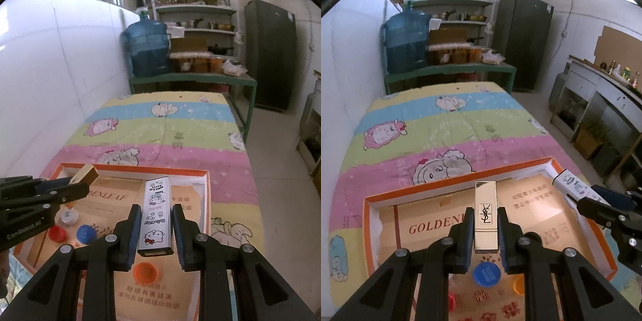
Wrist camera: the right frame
- Please report the distance between the lens and the orange-rimmed box seen at (366, 222). (in cm) Tell me briefly.
- Somewhere near 13.9 cm.
- If I'm looking through this camera, how far away is the gold lipstick case seen at (485, 214), in cm? Tell me briefly.
- Approximately 11.0 cm.
- From where this photo was taken, how far away is pixel (582, 133), in cm? Tell me briefly.
- That's 106.9 cm.
- Roughly how far is the orange-rimmed box seen at (366, 222) from the gold lipstick case seen at (485, 214) in the actual scene, in cm? Tell me briefly.
- I get 15.4 cm.
